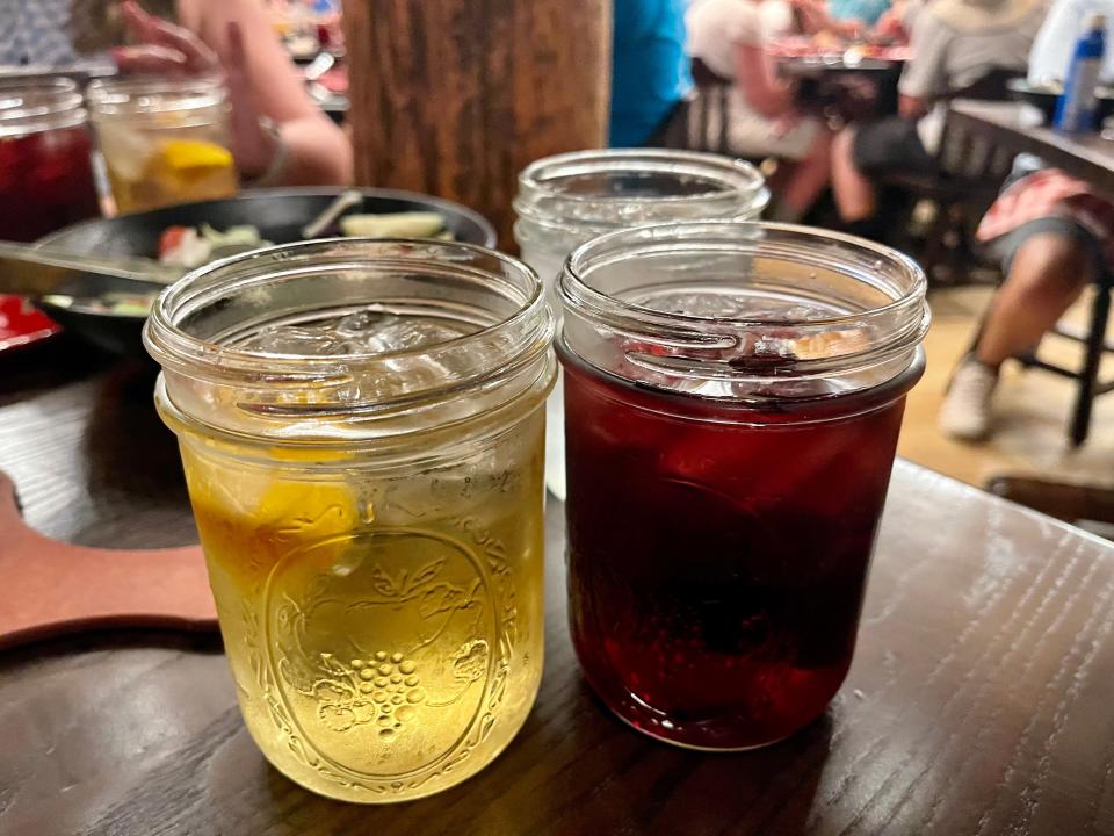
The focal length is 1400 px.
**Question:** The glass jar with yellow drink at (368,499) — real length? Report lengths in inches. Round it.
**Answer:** 6 inches

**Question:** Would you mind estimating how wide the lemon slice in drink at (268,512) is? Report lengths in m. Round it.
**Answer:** 0.04 metres

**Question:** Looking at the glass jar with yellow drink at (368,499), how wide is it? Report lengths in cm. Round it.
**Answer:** 9 centimetres

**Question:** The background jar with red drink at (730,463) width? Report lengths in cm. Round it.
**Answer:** 8 centimetres

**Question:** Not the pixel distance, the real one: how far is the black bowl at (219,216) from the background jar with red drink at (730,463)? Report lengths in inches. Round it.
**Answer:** 14 inches

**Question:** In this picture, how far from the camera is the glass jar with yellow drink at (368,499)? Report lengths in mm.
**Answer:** 342 millimetres

